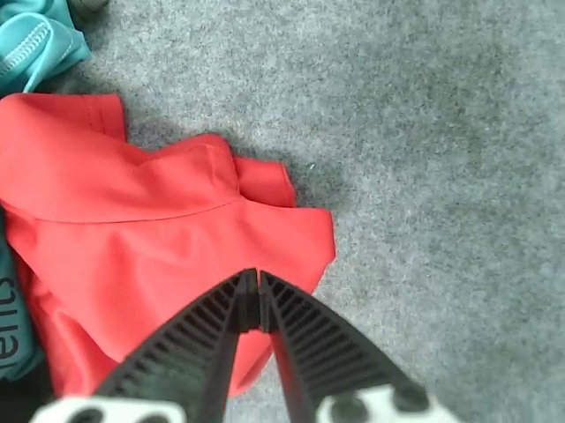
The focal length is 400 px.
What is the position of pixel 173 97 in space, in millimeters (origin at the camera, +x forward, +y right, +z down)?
(192, -48, -53)

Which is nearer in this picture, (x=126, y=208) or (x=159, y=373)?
(x=159, y=373)

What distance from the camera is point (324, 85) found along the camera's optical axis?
18.9 centimetres

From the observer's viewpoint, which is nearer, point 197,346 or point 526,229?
point 197,346

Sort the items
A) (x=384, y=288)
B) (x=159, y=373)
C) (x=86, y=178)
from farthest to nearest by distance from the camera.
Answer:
(x=384, y=288)
(x=86, y=178)
(x=159, y=373)

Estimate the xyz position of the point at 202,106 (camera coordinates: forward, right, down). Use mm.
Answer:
(193, -34, -49)

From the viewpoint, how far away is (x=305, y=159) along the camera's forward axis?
202 mm

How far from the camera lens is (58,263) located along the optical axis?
162 millimetres

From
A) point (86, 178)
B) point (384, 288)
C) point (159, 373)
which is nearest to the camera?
point (159, 373)

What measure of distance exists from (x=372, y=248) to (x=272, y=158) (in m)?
0.07

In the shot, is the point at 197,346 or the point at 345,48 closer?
the point at 197,346

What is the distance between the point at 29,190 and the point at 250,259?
0.291 ft

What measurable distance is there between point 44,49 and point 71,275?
0.09 meters

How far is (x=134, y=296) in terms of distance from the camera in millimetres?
170

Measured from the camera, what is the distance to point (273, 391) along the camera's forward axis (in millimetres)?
236

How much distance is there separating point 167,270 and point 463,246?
15.5 cm

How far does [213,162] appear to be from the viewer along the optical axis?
17.0cm

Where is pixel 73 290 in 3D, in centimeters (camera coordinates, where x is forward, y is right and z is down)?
(16.5, -8.2, 3.4)

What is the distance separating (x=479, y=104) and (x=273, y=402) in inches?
7.77

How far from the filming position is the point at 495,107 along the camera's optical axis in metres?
0.19

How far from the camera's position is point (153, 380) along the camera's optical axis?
8.3 cm

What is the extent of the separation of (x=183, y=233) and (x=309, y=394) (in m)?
0.10

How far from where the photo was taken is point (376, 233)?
0.705 feet
